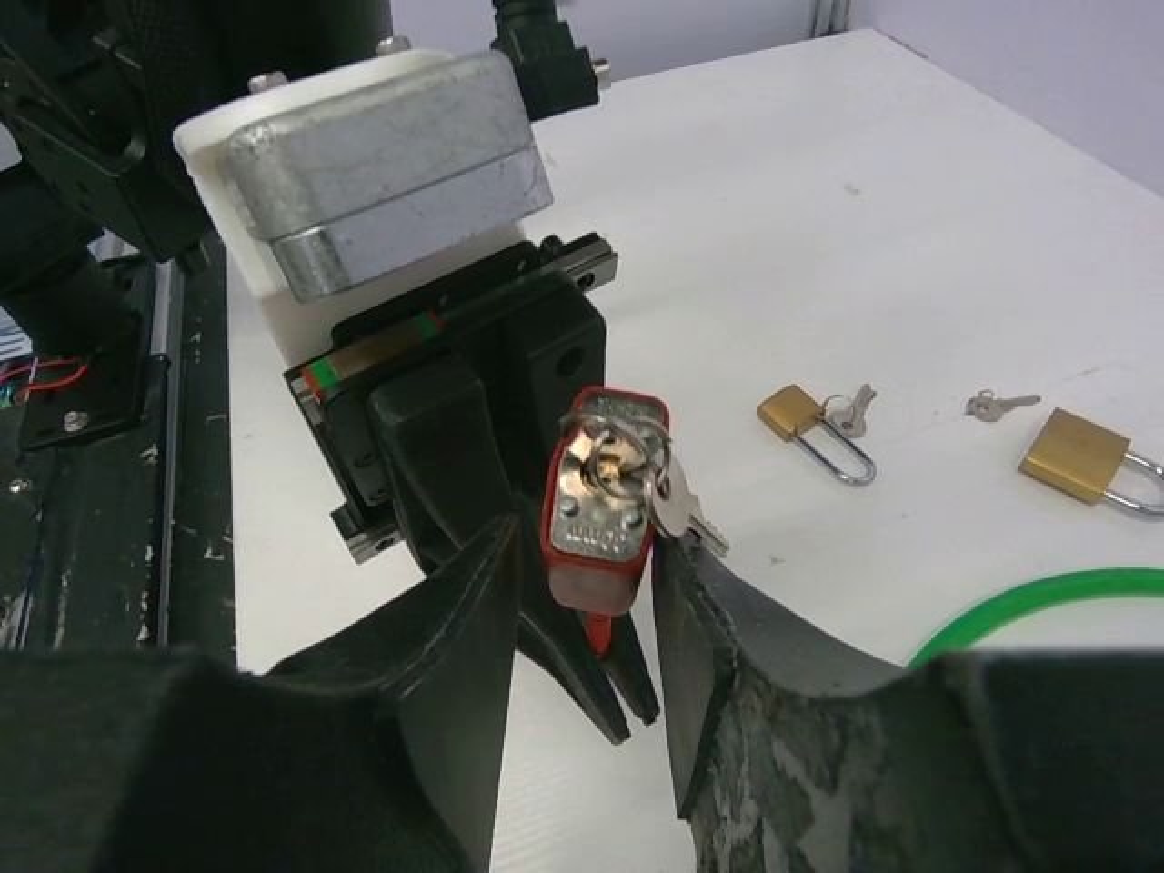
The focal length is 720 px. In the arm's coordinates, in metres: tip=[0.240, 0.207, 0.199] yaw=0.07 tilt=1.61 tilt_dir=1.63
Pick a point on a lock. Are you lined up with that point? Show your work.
Lock: at (595, 519)
Where the gripper would land if lowered vertically: (585, 533)
Offset right in the image: about 0.003 m
Offset up in the image: about -0.013 m
Image right, in the arm's axes = (cos(yaw), sin(yaw)) = (cos(0.07), sin(0.07)) = (0.998, 0.070)
Image up, in the arm's axes = (-sin(yaw), cos(yaw)) = (-0.070, 0.998)
Move = offset right * image right + offset up * image up = 0.003 * (0.998, 0.070) + (-0.013) * (-0.070, 0.998) = (0.004, -0.013) m
Target = tip + move = (0.240, 0.207) + (0.004, -0.013) = (0.244, 0.194) m
Length of the move = sqrt(0.004^2 + (-0.013)^2) = 0.014 m
Lined up (within 0.02 m)? 0.014 < 0.02, so yes
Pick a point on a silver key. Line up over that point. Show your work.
Silver key: at (677, 513)
Where the gripper would land if lowered vertically: (585, 533)
Offset right in the image: about 0.018 m
Offset up in the image: about -0.009 m (as if seen from straight overhead; perspective puts the point's pixel above the landing spot)
Image right, in the arm's axes = (cos(yaw), sin(yaw)) = (cos(0.07), sin(0.07)) = (0.998, 0.070)
Image up, in the arm's axes = (-sin(yaw), cos(yaw)) = (-0.070, 0.998)
Move = offset right * image right + offset up * image up = 0.018 * (0.998, 0.070) + (-0.009) * (-0.070, 0.998) = (0.019, -0.008) m
Target = tip + move = (0.240, 0.207) + (0.019, -0.008) = (0.259, 0.199) m
Length of the move = sqrt(0.019^2 + (-0.008)^2) = 0.021 m
Lined up to begin with (within 0.02 m)? 0.021 >= 0.02, so no
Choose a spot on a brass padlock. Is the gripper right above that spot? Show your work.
Brass padlock: at (1077, 455)
Where the gripper would land if lowered vertically: (585, 533)
Offset right in the image: about 0.248 m
Offset up in the image: about 0.158 m
Image right, in the arm's axes = (cos(yaw), sin(yaw)) = (cos(0.07), sin(0.07)) = (0.998, 0.070)
Image up, in the arm's axes = (-sin(yaw), cos(yaw)) = (-0.070, 0.998)
Move = offset right * image right + offset up * image up = 0.248 * (0.998, 0.070) + 0.158 * (-0.070, 0.998) = (0.236, 0.175) m
Target = tip + move = (0.240, 0.207) + (0.236, 0.175) = (0.476, 0.382) m
Length of the move = sqrt(0.236^2 + 0.175^2) = 0.294 m
Lined up (within 0.02 m)? 0.294 >= 0.02, so no
